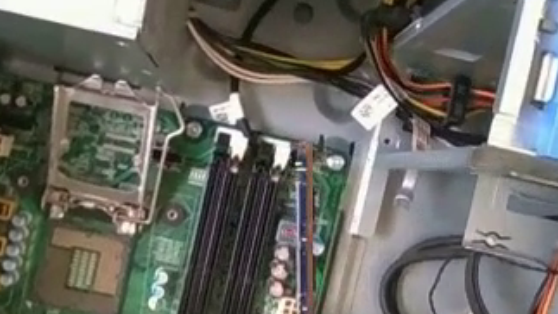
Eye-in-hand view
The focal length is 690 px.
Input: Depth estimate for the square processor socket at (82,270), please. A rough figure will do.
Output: 13 in.
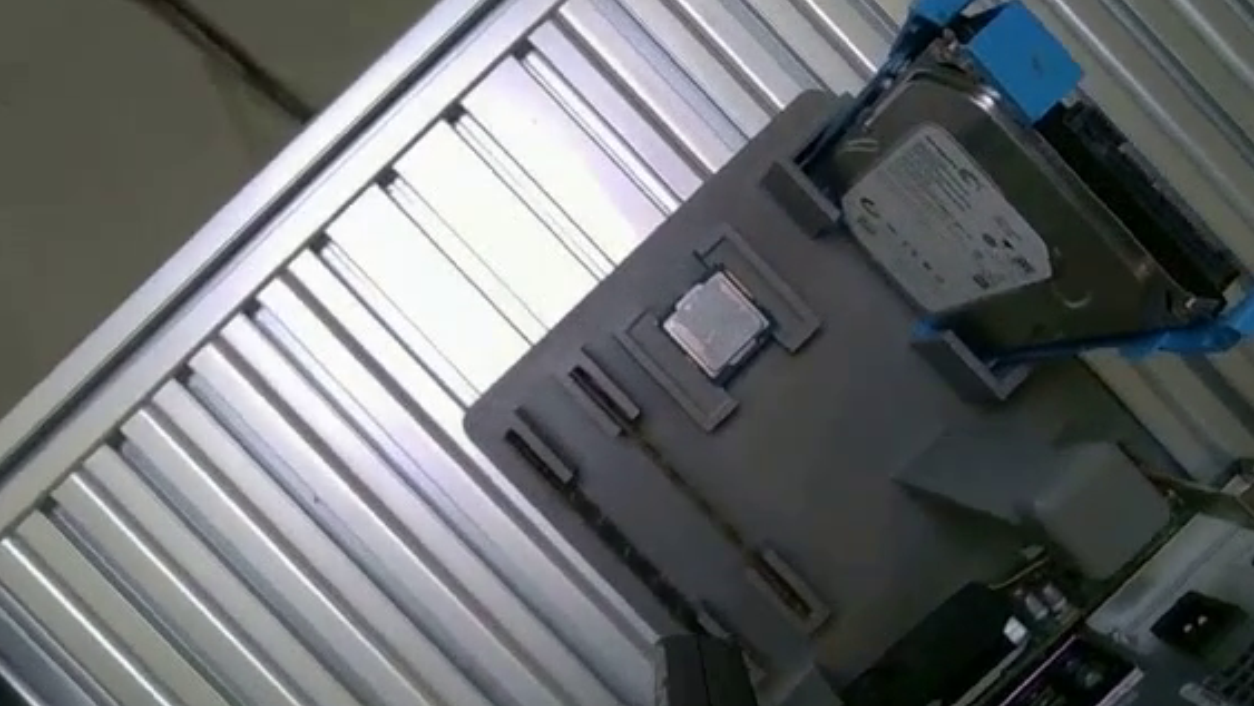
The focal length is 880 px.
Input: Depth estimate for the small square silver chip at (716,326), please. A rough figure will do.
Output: 14 in.
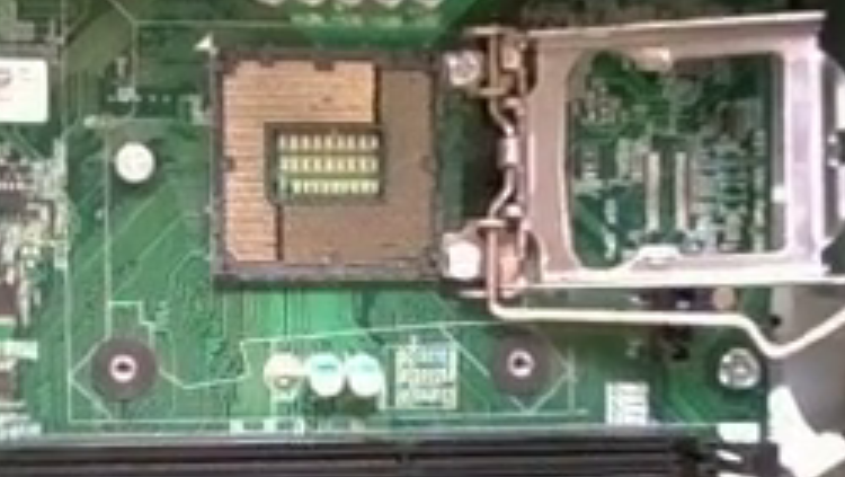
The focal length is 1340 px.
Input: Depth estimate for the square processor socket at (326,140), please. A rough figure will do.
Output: 10 in.
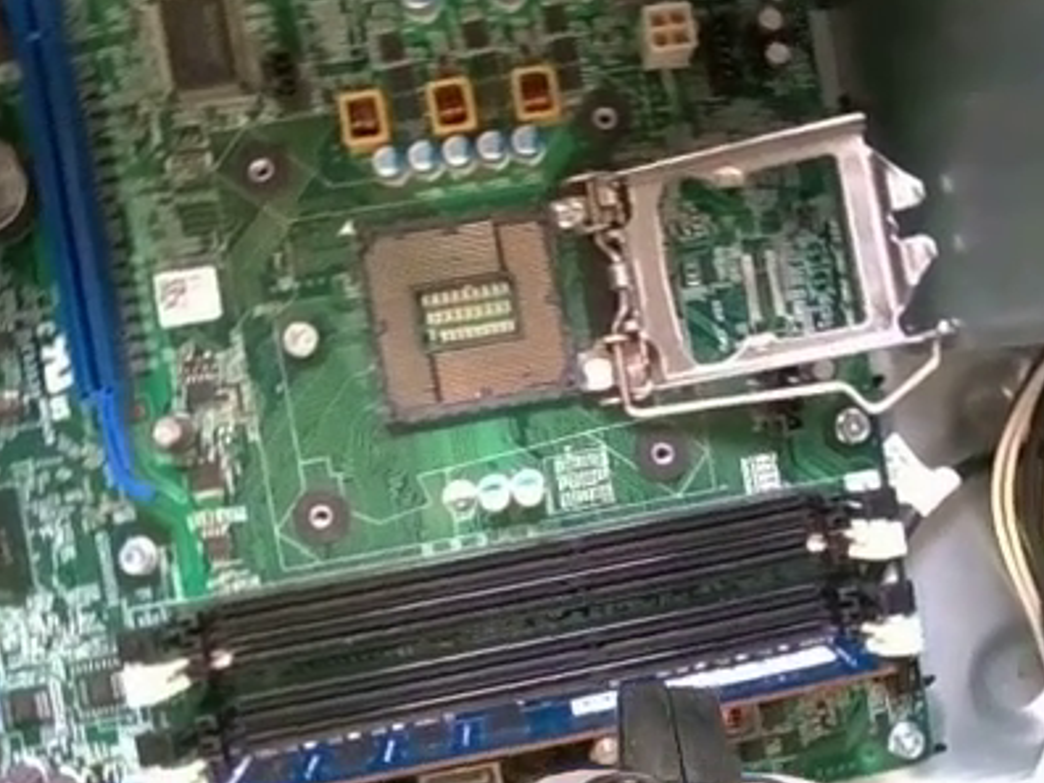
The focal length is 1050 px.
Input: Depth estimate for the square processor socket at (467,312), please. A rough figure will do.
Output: 9 in.
